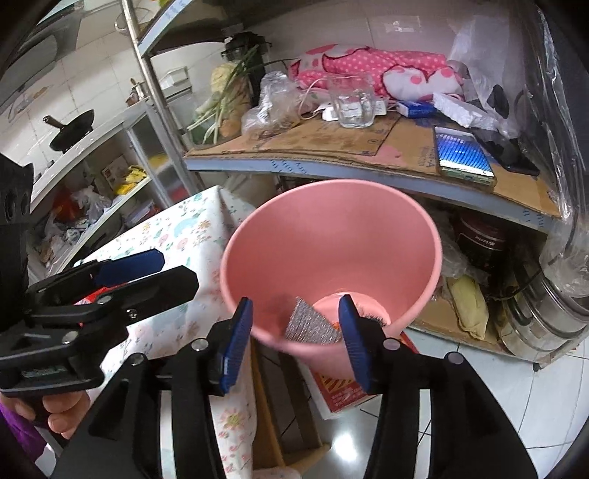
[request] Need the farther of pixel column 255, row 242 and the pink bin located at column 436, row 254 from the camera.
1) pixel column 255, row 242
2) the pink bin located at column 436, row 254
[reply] 1) pixel column 255, row 242
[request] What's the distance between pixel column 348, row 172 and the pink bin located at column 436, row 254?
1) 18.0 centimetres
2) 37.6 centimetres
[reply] 1) 18.0 centimetres
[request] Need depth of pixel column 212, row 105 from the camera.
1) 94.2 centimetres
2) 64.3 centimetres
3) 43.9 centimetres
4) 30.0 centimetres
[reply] 3) 43.9 centimetres
